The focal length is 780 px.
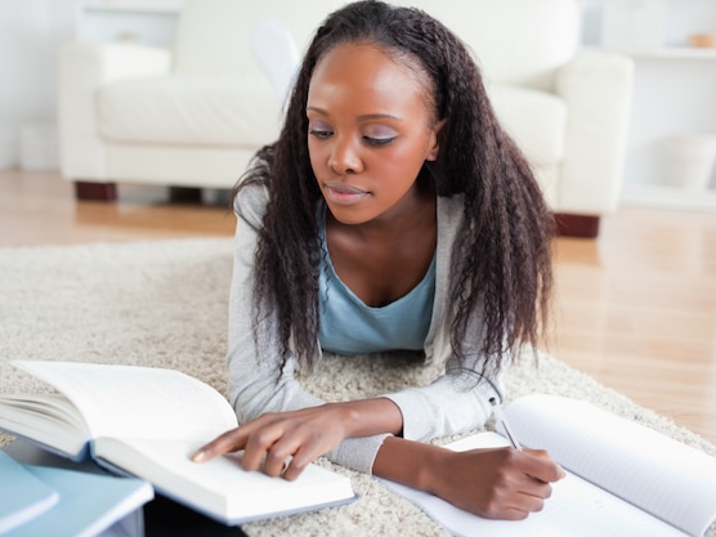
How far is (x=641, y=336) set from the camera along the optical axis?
5.31 ft

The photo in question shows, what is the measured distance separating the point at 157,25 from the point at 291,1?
43.5 inches

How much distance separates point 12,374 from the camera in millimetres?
1232

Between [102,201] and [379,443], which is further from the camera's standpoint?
[102,201]

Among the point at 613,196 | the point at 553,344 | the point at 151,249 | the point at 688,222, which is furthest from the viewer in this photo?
the point at 688,222

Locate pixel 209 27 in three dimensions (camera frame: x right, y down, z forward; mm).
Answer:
(-637, -1031, 3349)

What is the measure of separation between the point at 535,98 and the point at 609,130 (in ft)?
0.92

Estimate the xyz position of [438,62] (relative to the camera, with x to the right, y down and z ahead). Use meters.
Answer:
(0.10, -0.26, 0.98)

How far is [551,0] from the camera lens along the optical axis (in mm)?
3057

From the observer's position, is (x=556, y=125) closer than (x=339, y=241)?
No

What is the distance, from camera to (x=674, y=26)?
3.58 metres

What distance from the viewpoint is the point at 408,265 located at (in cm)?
117

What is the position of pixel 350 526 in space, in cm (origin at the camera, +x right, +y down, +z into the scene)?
(-1, 26, 80)

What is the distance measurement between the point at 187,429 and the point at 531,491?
1.17ft

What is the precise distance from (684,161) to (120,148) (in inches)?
93.3

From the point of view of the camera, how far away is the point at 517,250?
3.55 feet

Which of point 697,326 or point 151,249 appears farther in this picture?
point 151,249

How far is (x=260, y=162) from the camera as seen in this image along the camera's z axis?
1.18 m

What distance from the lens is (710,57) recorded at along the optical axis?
3.41 m

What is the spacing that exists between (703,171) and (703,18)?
72cm

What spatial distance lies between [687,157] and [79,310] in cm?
275

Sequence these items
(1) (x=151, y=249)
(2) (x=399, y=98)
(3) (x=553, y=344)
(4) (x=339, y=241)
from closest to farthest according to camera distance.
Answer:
(2) (x=399, y=98) → (4) (x=339, y=241) → (3) (x=553, y=344) → (1) (x=151, y=249)

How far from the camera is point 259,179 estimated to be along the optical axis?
115 centimetres
